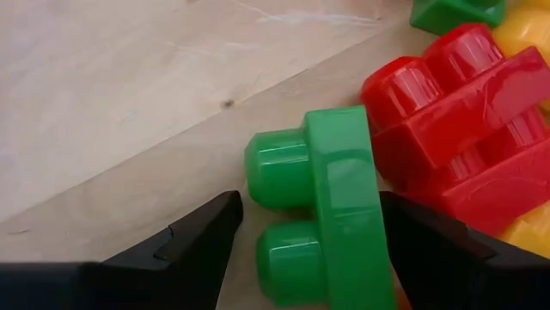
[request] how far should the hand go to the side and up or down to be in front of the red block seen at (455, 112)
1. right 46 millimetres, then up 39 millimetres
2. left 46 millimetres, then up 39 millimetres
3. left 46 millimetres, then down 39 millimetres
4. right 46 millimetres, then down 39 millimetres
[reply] 1.
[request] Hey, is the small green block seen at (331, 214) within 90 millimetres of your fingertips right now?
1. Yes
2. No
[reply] 1.
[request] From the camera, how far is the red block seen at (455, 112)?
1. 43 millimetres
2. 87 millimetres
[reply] 2.
